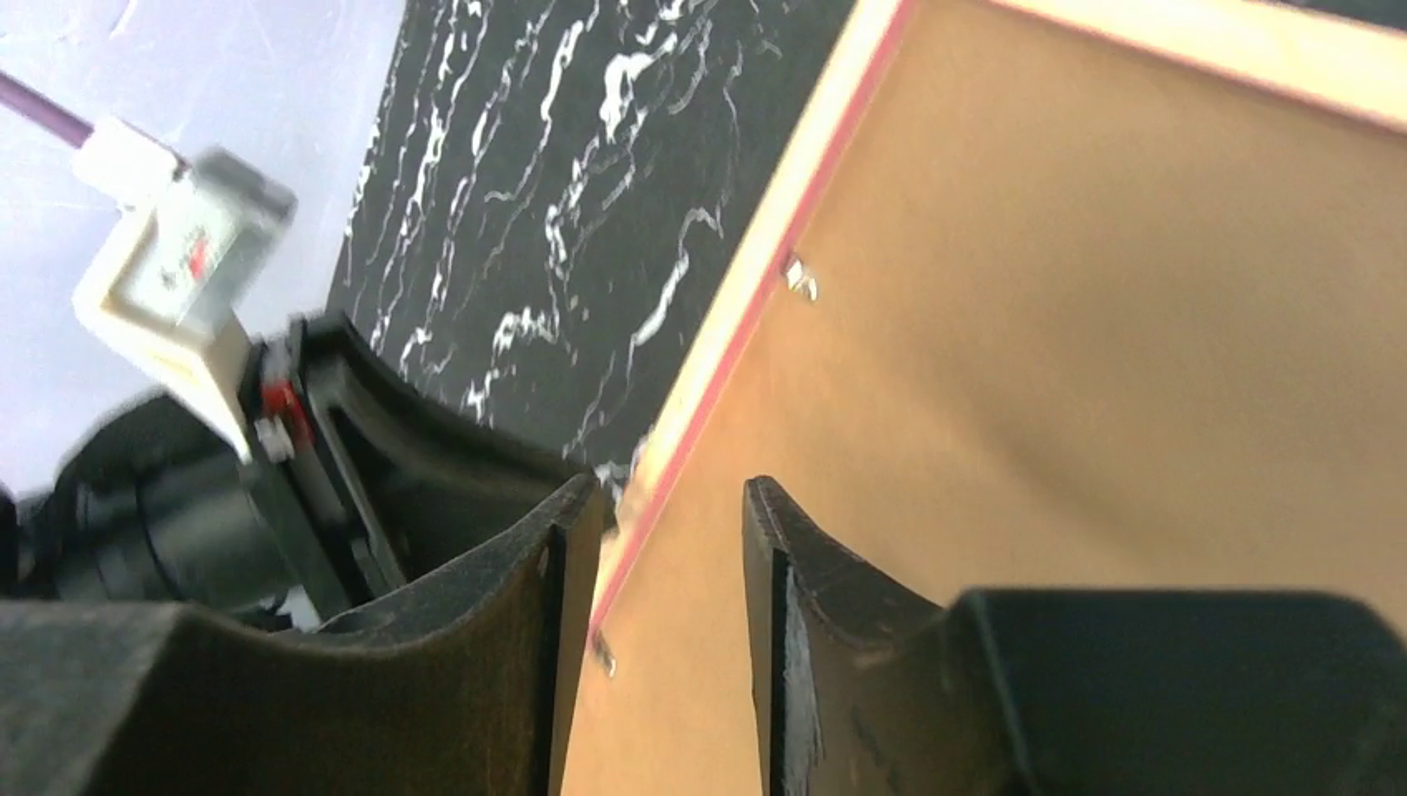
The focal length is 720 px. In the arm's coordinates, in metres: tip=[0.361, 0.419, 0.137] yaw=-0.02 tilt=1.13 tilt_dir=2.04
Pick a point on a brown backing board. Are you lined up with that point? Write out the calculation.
Brown backing board: at (1077, 397)
Going straight down, the gripper lands at: (922, 472)
Offset right in the image ~ 0.045 m
Offset up in the image ~ 0.022 m
Image right, in the arm's axes = (cos(yaw), sin(yaw)) = (cos(-0.02), sin(-0.02)) = (1.000, -0.020)
Image up, in the arm's axes = (-sin(yaw), cos(yaw)) = (0.020, 1.000)
Move = offset right * image right + offset up * image up = 0.045 * (1.000, -0.020) + 0.022 * (0.020, 1.000) = (0.045, 0.021) m
Target = tip + move = (0.361, 0.419) + (0.045, 0.021) = (0.406, 0.440) m
Length of the move = sqrt(0.045**2 + 0.021**2) = 0.050 m
Lined up (within 0.02 m)? 0.050 >= 0.02, so no
